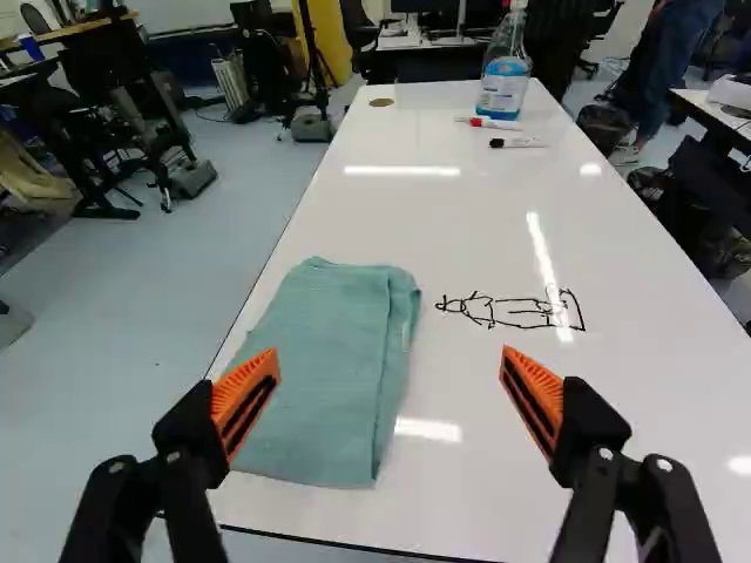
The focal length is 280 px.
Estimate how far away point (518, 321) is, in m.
0.31
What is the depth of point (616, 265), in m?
0.36
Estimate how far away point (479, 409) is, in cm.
24.6
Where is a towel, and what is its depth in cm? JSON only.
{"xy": [322, 368], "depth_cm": 26.1}
